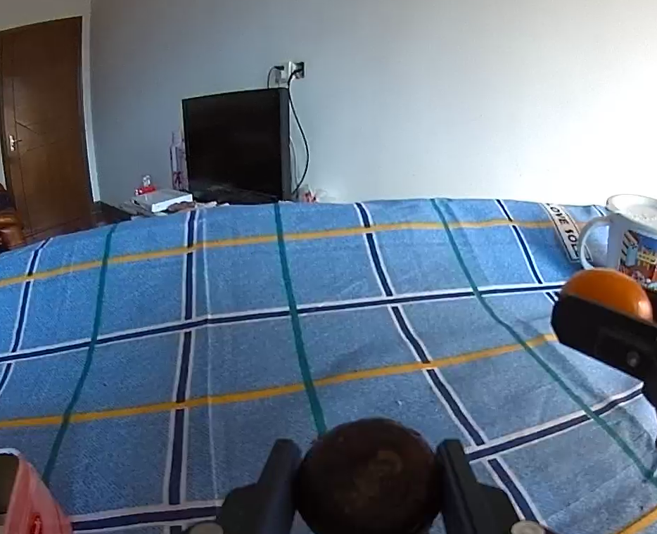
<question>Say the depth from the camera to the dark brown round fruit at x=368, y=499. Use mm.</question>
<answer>91 millimeters</answer>
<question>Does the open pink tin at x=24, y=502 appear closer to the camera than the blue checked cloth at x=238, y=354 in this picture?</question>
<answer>yep</answer>
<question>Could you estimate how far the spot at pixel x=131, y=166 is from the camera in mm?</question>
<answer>3117 millimeters</answer>
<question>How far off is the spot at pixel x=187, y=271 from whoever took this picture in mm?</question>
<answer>335 millimeters</answer>
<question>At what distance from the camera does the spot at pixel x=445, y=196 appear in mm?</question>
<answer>1330 millimeters</answer>
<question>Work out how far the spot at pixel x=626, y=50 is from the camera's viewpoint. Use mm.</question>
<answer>798 millimeters</answer>
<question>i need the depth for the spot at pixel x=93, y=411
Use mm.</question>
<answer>224 millimeters</answer>
